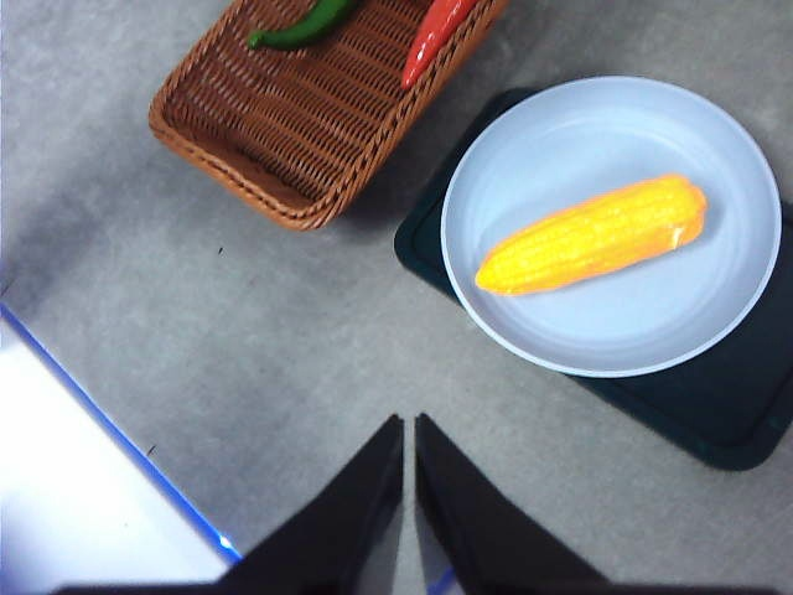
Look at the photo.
Determine whether the yellow-orange corn is wider than 10 cm.
No
So which is further, the green pepper or the yellow-orange corn?
The green pepper
Give me the range from the camera to the light-blue plate. Round it.
39 cm
In this picture, how far from the camera is the brown wicker basket? Round it.
45 cm
